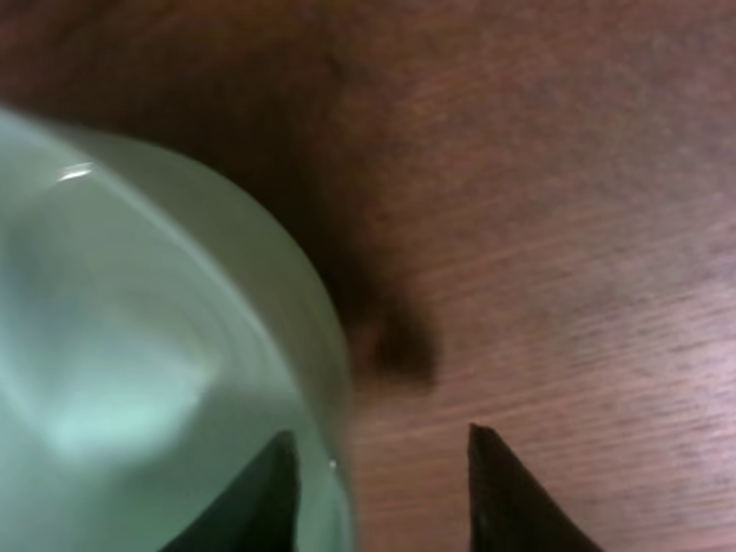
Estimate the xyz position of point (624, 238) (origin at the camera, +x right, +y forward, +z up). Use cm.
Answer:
(4.9, 9.4, 0.7)

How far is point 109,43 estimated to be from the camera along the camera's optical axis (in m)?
0.102

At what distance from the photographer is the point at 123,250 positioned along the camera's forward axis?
10.7 cm

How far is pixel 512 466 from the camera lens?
0.076 meters

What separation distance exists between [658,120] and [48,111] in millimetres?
124

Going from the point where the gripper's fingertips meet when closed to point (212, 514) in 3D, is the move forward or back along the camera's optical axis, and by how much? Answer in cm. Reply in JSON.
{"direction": "back", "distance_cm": 3.1}

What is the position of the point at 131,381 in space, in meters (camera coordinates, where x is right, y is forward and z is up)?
(-0.056, 0.118, -0.025)

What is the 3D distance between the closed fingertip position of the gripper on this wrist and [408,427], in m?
0.025

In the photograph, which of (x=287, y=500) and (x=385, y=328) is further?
(x=385, y=328)

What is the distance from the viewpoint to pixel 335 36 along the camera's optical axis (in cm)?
9.2

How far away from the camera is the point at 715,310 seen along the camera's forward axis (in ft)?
0.311

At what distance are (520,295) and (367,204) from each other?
36 mm

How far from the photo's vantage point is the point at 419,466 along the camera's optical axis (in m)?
0.122

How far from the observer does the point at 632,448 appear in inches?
4.27

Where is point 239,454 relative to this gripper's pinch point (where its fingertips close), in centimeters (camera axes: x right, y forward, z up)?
(-3.1, 2.3, -0.8)

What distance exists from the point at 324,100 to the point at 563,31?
0.146 feet

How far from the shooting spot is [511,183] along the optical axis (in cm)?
9.5

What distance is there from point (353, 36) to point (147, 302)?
0.071 metres

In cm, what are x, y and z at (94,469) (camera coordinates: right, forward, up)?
(-6.7, 12.2, -4.8)

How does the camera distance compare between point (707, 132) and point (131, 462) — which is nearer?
point (707, 132)

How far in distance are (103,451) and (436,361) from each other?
3.34 inches

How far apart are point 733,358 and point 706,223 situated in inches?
1.14

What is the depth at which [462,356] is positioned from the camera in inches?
4.30

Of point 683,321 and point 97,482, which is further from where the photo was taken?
point 97,482

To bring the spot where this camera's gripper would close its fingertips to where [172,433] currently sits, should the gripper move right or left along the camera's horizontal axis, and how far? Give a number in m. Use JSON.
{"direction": "left", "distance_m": 0.048}
